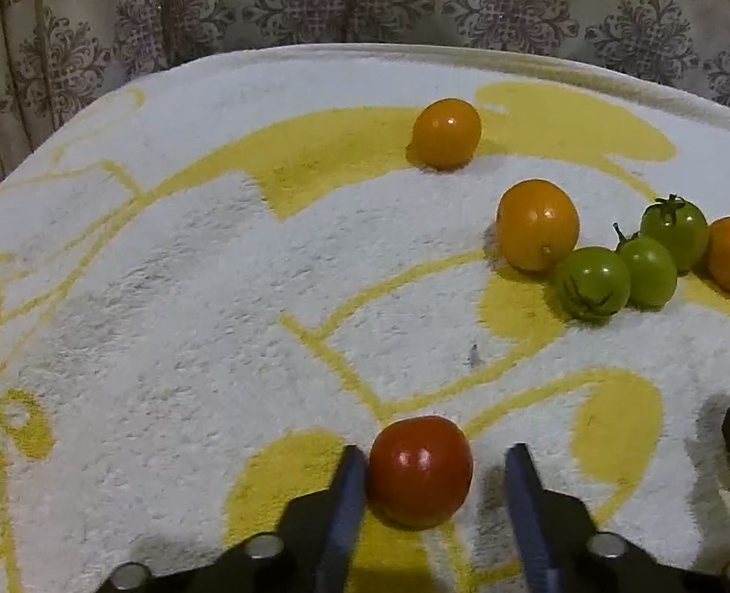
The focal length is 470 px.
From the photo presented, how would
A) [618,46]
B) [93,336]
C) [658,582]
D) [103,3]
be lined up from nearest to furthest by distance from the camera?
[658,582]
[93,336]
[103,3]
[618,46]

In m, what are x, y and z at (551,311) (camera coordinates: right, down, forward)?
(0.071, 0.005, 0.169)

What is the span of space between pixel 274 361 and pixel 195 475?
46 millimetres

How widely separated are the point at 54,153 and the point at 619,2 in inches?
20.43

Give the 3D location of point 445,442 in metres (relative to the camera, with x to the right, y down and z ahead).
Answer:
(0.020, 0.036, 0.111)

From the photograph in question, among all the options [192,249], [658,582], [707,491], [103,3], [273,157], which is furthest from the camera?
[103,3]

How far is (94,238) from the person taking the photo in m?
0.198

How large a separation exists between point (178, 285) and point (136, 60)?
41.5 centimetres

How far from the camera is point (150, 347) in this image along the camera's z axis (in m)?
0.154

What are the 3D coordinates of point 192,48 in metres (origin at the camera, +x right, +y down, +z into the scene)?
(-0.198, -0.273, 0.439)

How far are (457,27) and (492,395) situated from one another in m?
0.406

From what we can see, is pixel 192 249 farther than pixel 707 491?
Yes

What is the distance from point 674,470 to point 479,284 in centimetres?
10.2

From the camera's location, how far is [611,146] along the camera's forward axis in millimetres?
267

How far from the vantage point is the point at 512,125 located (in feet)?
0.896

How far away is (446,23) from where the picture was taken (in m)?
0.404

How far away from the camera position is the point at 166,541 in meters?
0.108

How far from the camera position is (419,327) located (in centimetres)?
16.3

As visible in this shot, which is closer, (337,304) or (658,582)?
(658,582)

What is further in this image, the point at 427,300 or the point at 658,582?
the point at 427,300

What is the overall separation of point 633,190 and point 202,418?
0.798 feet

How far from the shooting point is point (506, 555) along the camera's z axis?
0.106 metres

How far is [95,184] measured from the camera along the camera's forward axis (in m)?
0.232
